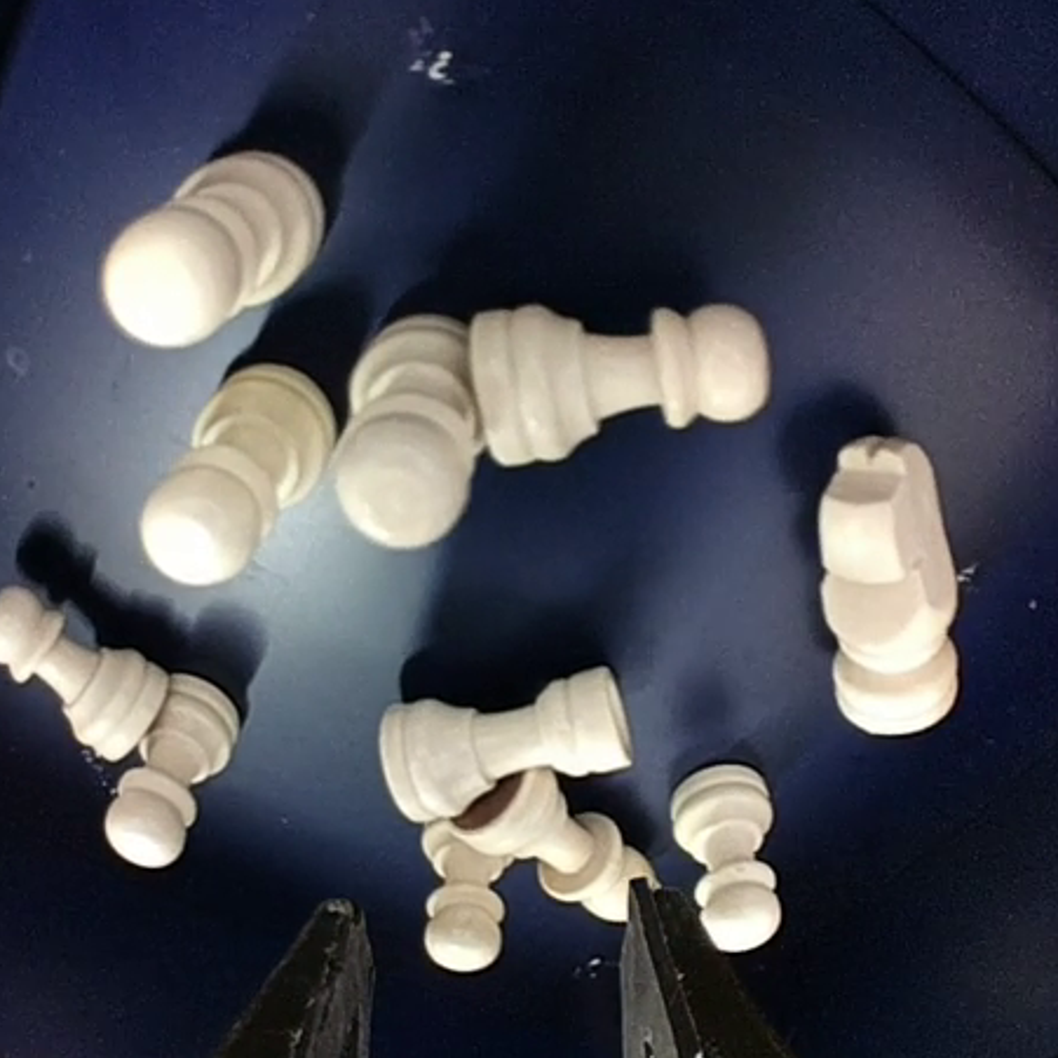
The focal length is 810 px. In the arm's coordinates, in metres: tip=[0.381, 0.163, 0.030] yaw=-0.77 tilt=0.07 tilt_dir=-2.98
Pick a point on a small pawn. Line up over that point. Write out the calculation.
Small pawn: at (463, 918)
Going straight down, the gripper lands at: (499, 849)
Error right in the picture: about -0.005 m
Error up in the picture: about -0.009 m
Picture right, in the arm's axes = (cos(yaw), sin(yaw)) = (cos(-0.77), sin(-0.77)) = (0.718, -0.696)
Picture up, in the arm's axes = (-sin(yaw), cos(yaw)) = (0.696, 0.718)
Move = error right * picture right + error up * picture up = -0.005 * (0.718, -0.696) + (-0.009) * (0.696, 0.718) = (-0.010, -0.003) m
New position = tip + move = (0.381, 0.163) + (-0.010, -0.003) = (0.371, 0.160) m
Distance to move = sqrt((-0.010)^2 + (-0.003)^2) = 0.010 m
Lined up already (within 0.02 m)? 0.010 < 0.02, so yes
